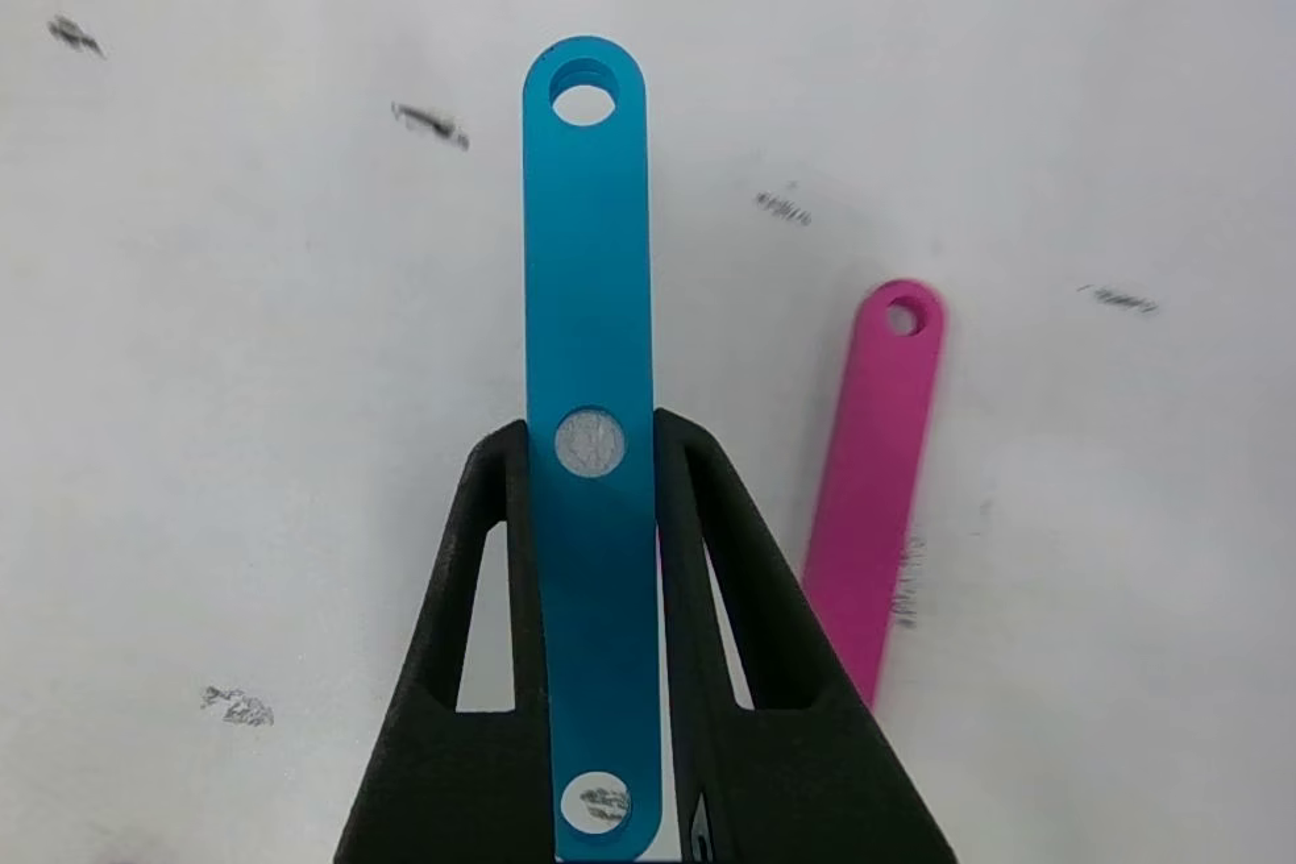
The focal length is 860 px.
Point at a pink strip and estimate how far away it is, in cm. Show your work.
Location: (859, 535)
Opposite edges: (823, 479), (913, 496)
Size in the image = sqrt((913 - 823)**2 + (496 - 479)**2) = 92 px
Actual size ~ 1.9 cm
Depth = focal length * actual size / size in the image = 860 * 1.9 / 92 = 17.8 cm
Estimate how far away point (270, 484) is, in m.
0.189
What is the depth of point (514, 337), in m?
0.193
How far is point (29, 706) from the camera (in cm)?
18.3
